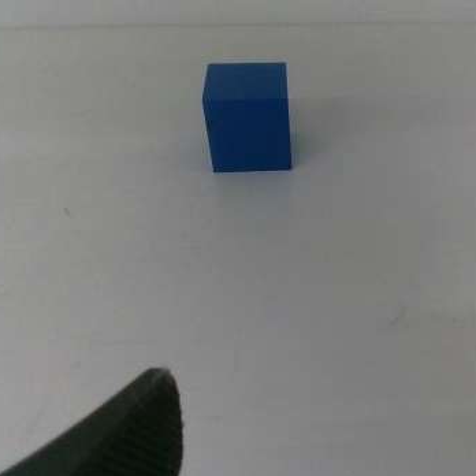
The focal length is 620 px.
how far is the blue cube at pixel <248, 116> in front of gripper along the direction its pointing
27.4 centimetres
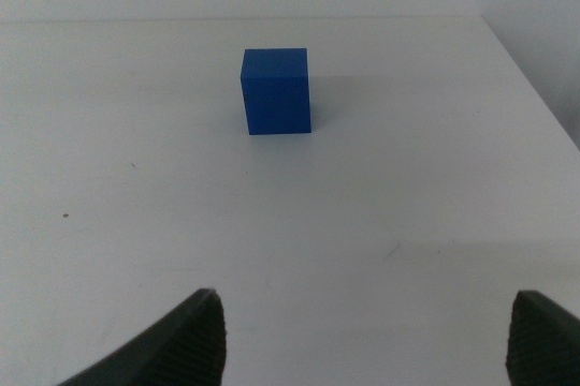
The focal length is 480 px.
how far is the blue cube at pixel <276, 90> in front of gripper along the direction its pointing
27.3 centimetres
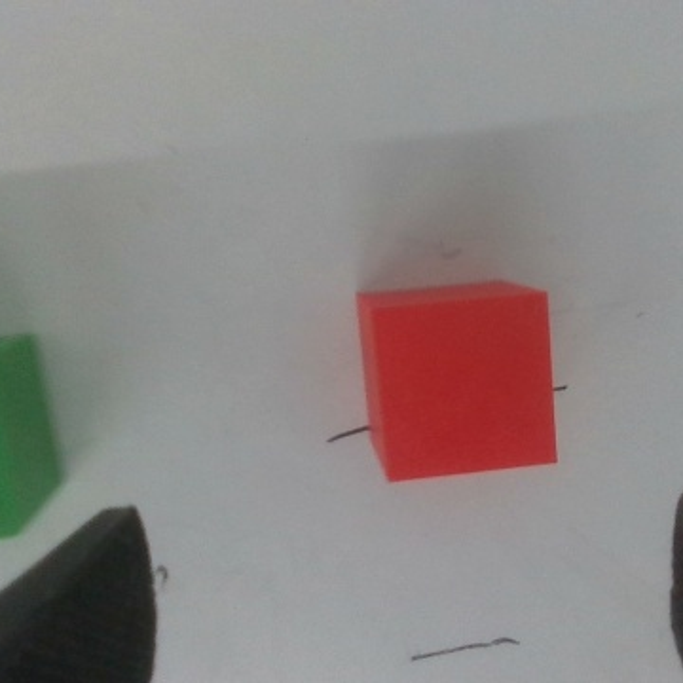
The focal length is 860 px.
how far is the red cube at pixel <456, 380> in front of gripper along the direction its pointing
8.9 centimetres
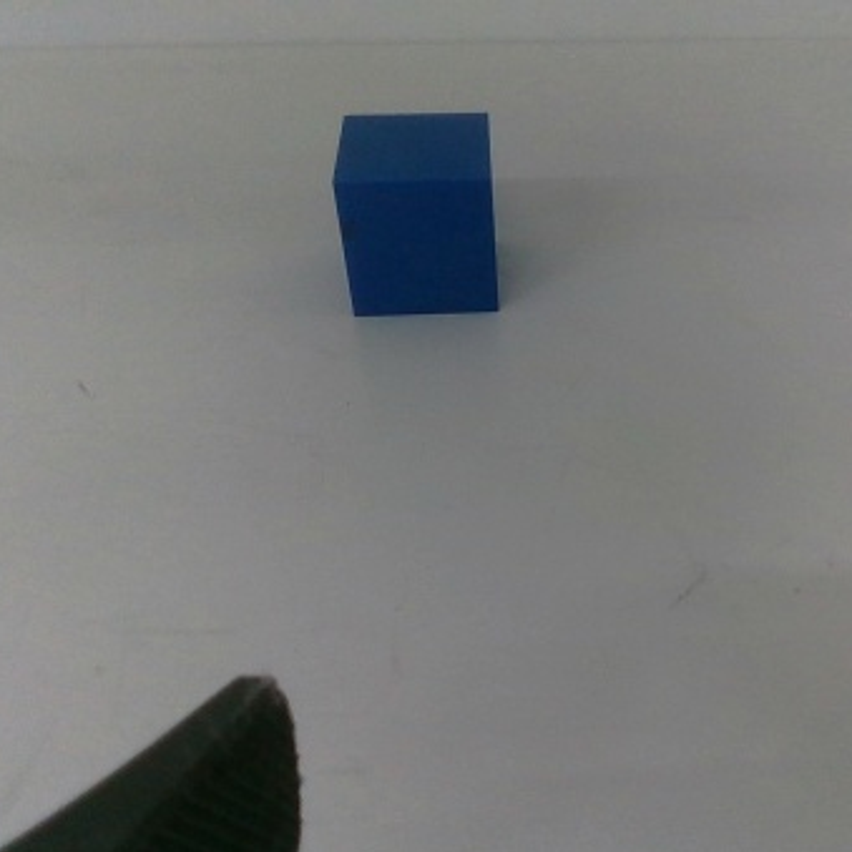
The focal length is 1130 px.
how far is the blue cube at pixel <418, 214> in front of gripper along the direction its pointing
27.4 centimetres
